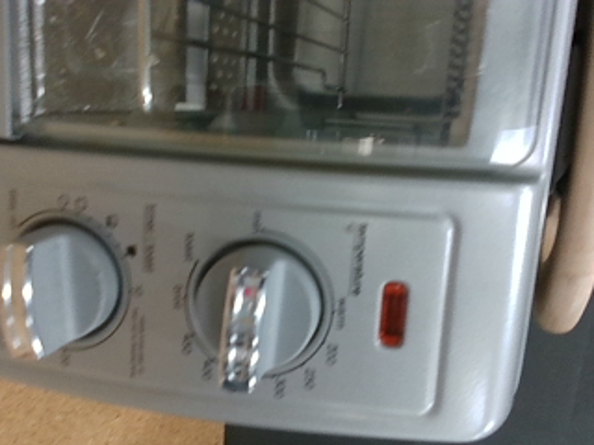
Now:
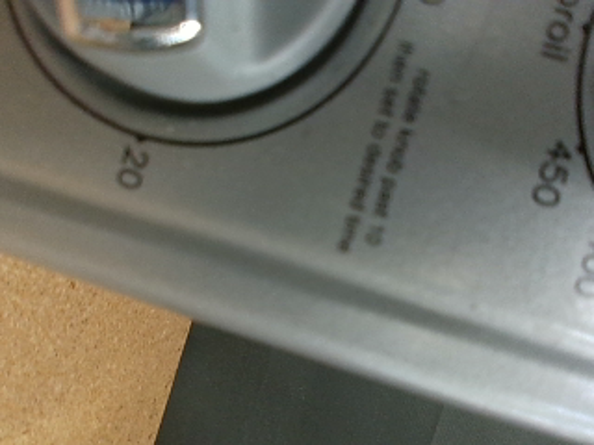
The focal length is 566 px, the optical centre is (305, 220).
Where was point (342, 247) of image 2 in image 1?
[132, 376]
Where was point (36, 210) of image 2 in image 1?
[40, 375]
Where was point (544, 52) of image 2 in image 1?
[175, 307]
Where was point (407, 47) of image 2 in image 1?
[136, 308]
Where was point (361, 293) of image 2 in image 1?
[141, 389]
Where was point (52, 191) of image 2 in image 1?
[43, 369]
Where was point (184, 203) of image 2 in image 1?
[82, 367]
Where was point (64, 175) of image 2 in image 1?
[45, 363]
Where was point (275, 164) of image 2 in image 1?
[106, 351]
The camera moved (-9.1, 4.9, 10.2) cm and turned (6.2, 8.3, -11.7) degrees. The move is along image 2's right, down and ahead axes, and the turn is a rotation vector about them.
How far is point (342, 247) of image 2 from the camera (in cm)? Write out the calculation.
Match in image 1: (132, 376)
Lens distortion: small
Without the rotation = (132, 376) rotated by (-6.2, -8.3, 11.7) degrees = (-8, 404)
Disparity in x = -8 − 342 = -350 px
Pixels from centre = -8 − 305 = -313 px
Depth = (focal length × move right − pixels from centre × move ahead) / disparity = (566 × (-9.1) − (-313) × 10.2) / (-350) = (-5150.6 − (-3192.6)) / (-350) = -1958 / (-350) = 5.6 cm
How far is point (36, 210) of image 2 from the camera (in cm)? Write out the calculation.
Match in image 1: (40, 375)
Lens distortion: small
Without the rotation = (40, 375) rotated by (-6.2, -8.3, 11.7) degrees = (-116, 386)
Disparity in y = 386 − 210 = 176 px
Pixels from centre = 386 − 220 = 166 px
Depth = (focal length × move down − pixels from centre × move ahead) / disparity = (566 × 4.9 − 166 × 10.2) / 176 = (2773.4 − 1693.2) / 176 = 1080.2 / 176 = 6.1 cm
